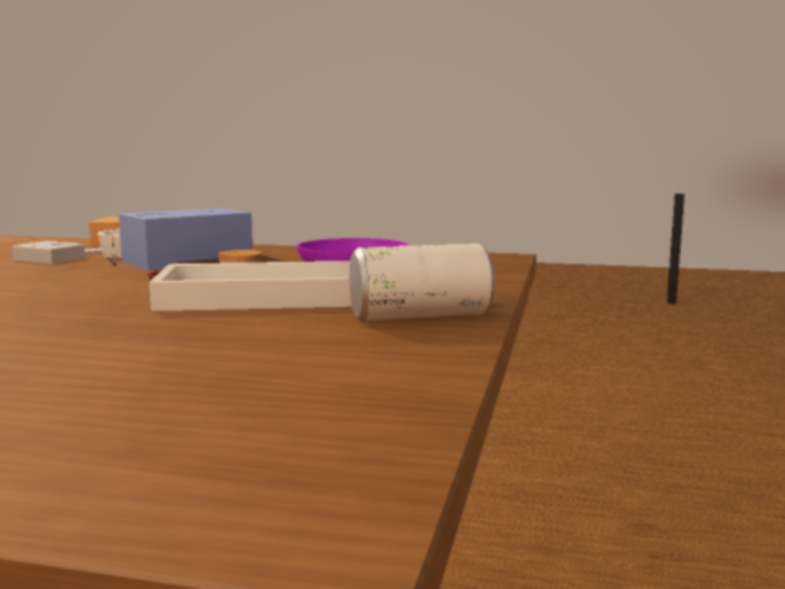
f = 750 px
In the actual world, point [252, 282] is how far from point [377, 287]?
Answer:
Roughly 14.7 cm.
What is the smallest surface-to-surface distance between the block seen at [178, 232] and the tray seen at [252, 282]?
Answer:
Roughly 14.0 cm.
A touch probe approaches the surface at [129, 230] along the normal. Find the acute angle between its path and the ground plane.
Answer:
Roughly 0°.
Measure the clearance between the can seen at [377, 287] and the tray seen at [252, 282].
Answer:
Roughly 2.7 cm.
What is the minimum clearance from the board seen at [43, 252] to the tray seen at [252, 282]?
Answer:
Roughly 27.2 cm.
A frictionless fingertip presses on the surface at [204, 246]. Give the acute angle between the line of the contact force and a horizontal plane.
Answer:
Roughly 0°.
